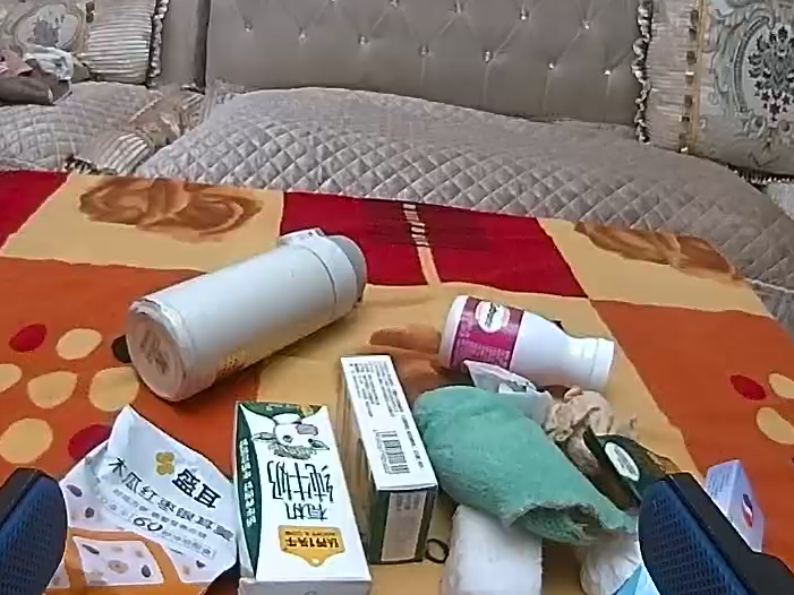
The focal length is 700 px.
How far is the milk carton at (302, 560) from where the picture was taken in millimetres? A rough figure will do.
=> 259 mm
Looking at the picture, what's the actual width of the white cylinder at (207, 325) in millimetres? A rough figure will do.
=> 61 mm
